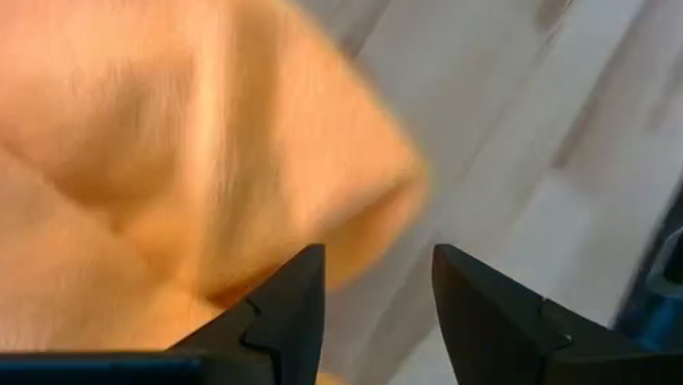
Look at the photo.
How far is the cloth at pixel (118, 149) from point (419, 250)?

~136 millimetres

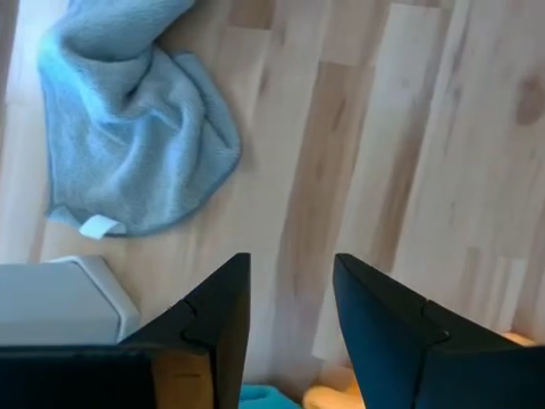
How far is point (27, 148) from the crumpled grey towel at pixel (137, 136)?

~130 millimetres

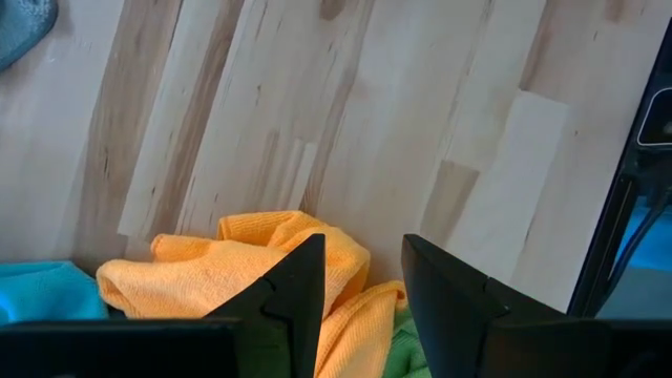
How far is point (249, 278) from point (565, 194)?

~243 millimetres

